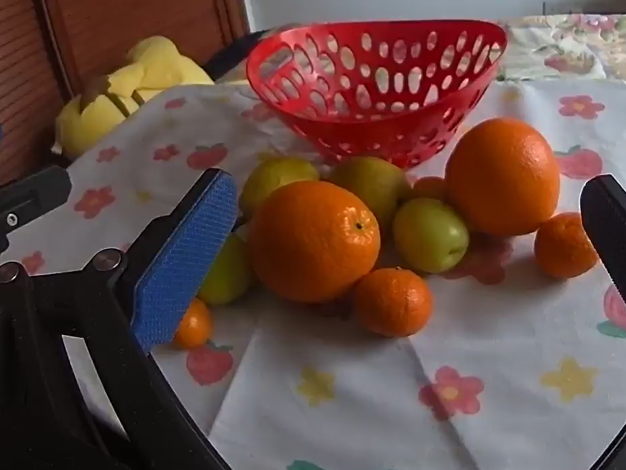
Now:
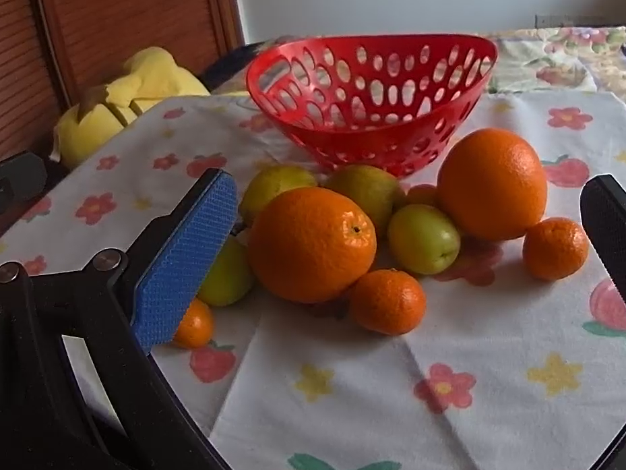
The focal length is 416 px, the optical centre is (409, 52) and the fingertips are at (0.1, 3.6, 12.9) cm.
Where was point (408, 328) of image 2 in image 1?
[413, 329]
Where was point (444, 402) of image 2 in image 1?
[450, 408]
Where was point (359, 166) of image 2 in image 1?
[363, 157]
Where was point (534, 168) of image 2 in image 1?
[546, 160]
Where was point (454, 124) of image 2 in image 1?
[462, 113]
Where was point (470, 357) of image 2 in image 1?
[480, 360]
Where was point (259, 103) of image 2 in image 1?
[259, 93]
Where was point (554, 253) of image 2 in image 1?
[568, 250]
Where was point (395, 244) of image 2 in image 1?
[400, 240]
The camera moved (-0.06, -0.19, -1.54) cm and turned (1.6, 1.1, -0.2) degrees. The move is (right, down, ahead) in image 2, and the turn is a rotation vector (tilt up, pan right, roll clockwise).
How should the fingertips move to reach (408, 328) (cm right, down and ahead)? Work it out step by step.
Same point in image 1: (413, 329)
Lens distortion: significant, but it mostly cancels in the depth
With the camera's turn undone = (413, 329) rotated by (-1.6, -1.1, 0.2) degrees = (404, 346)
Parallax in y = 346 − 328 = 18 px
Pixels from centre = 346 − 52 = 294 px
Depth = (focal length × move down − pixels from centre × move ahead) ÷ parallax = (416 × (-0.19) − 294 × (-1.54)) ÷ 18 = (-79.04 − (-452.76)) ÷ 18 = 373.72 ÷ 18 = 20.8 cm
Right of the camera ≈ -0.1 cm
Down from the camera ≈ 16.4 cm
From the fingertips = (right, down, depth) − fingertips = (-0.1, 16.4, 20.8) − (0.1, 3.6, 12.9) = (-0.2, 12.8, 7.9) cm
Between the fingers? no
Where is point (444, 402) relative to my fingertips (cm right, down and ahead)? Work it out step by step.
Same point in image 1: (450, 408)
Lens distortion: too large to triangulate
Depth by eye ≈ 16.9 cm
Right of the camera ≈ 1.9 cm
Down from the camera ≈ 19.5 cm
From the fingertips = (right, down, depth) − fingertips = (1.9, 19.5, 16.9) − (0.1, 3.6, 12.9) = (1.8, 15.9, 4.0) cm
Between the fingers? no
